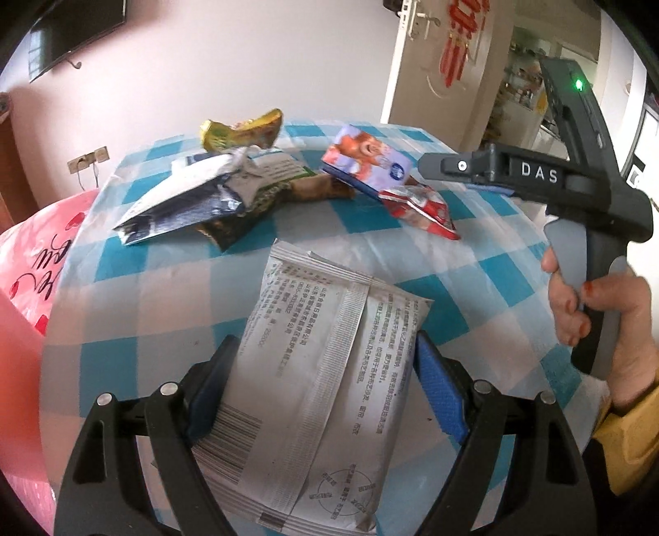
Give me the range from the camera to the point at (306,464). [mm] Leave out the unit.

73

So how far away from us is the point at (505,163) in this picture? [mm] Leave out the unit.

90

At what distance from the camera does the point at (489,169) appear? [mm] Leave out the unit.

96

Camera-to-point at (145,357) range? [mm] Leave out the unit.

123

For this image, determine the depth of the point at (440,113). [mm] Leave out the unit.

1101

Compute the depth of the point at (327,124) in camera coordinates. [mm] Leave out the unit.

401

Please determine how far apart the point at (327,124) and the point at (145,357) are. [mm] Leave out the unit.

436

